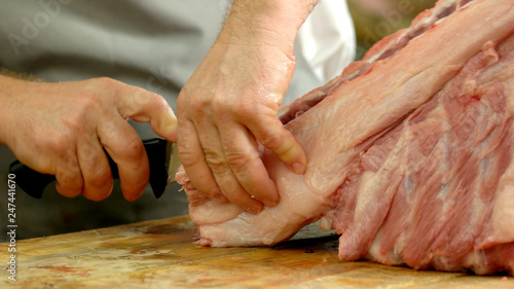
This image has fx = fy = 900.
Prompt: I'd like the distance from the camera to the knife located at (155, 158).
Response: Approximately 0.800 metres.

